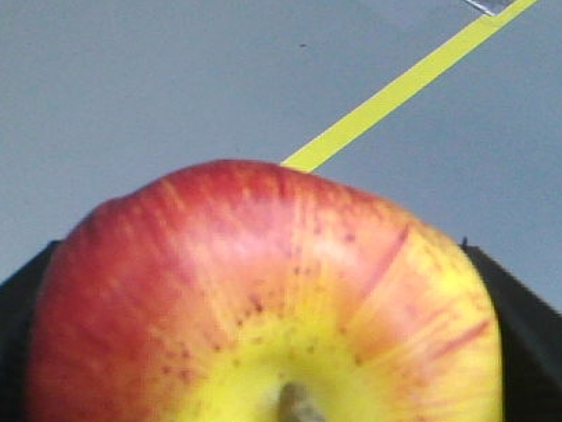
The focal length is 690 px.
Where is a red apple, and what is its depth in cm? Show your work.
Position in the image: (246, 317)
Edge pixels: (35, 318), (494, 318)
Span in pixels = 494 − 35 = 459 px
Actual span ≈ 6.2 cm
Depth = focal length × actual span / span in pixels = 690 × 6.2 / 459 = 9.3 cm
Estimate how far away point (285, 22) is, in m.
1.625
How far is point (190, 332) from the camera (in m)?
0.087
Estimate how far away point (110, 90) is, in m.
1.501
